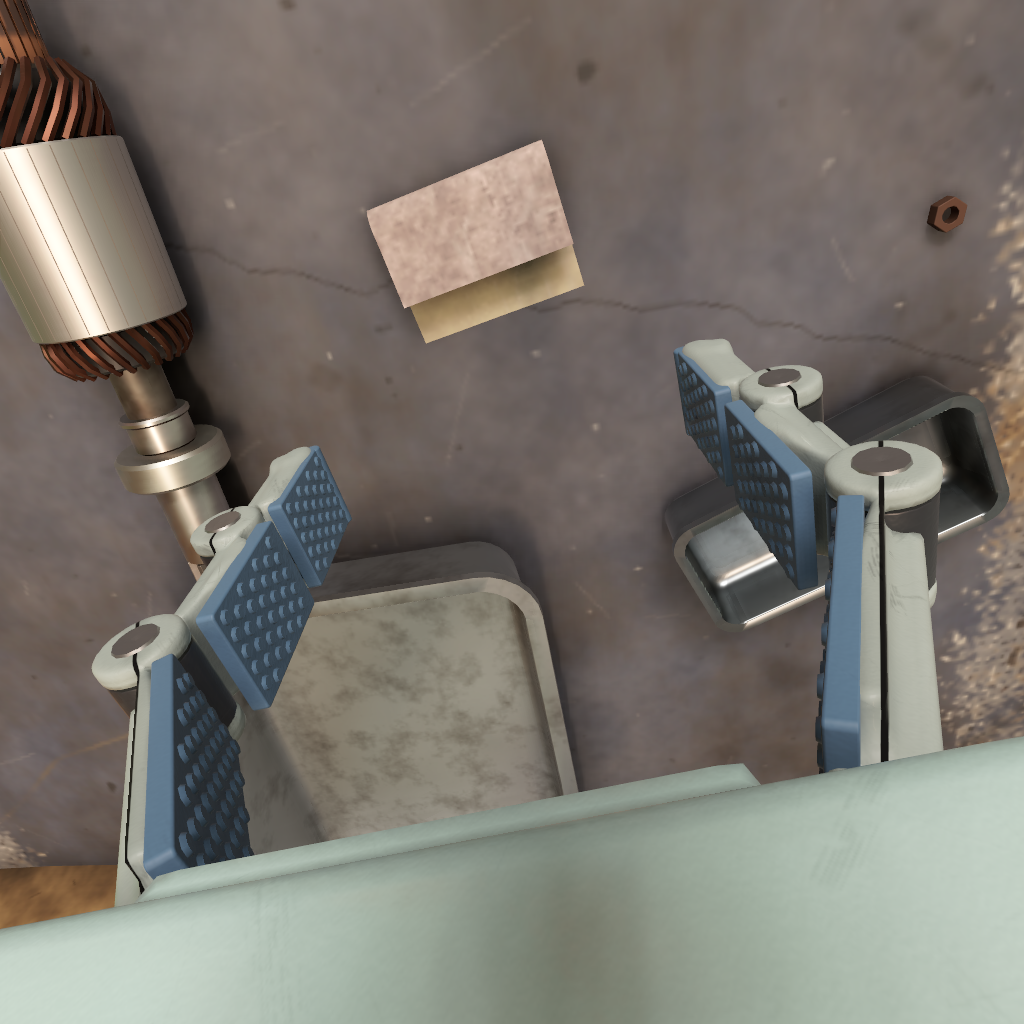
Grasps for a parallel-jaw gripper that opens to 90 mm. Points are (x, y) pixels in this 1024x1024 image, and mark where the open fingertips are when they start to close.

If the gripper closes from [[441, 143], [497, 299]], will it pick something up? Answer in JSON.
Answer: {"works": true}

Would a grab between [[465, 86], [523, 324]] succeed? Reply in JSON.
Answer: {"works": true}

